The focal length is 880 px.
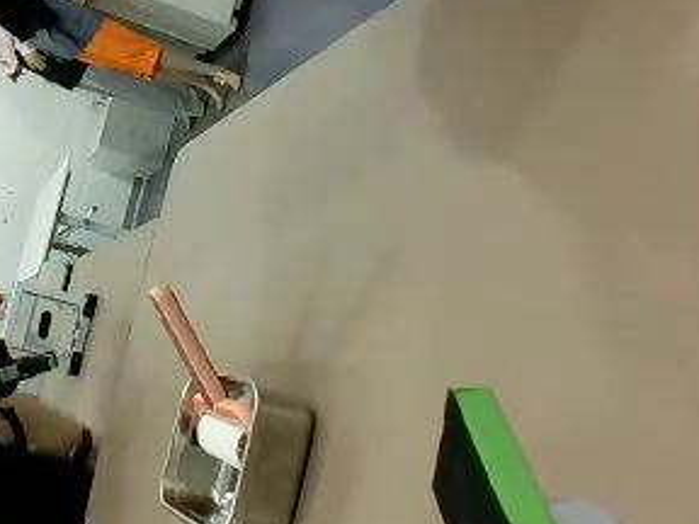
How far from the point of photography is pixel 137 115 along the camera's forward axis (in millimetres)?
5063

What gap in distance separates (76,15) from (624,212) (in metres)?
4.262

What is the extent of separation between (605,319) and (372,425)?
8.63 inches

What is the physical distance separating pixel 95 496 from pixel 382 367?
28.78 inches

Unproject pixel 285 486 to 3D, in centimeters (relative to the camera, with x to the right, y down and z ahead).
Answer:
(-4.6, 17.2, 66.3)

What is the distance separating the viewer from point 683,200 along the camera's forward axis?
1.353 ft

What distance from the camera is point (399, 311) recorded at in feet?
2.052

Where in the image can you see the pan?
(234, 459)

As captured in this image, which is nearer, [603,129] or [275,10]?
[603,129]

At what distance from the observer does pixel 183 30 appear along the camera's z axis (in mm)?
4406

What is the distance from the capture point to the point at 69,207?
4629 millimetres

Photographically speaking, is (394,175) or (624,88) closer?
(624,88)

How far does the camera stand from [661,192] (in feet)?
1.403

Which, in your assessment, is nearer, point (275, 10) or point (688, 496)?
point (688, 496)

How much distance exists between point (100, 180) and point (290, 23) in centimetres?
177.5

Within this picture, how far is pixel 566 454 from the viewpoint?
1.438 feet

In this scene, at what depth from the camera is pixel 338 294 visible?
0.718 meters

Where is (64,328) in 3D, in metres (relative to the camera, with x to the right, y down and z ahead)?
(-0.855, 0.211, 2.569)
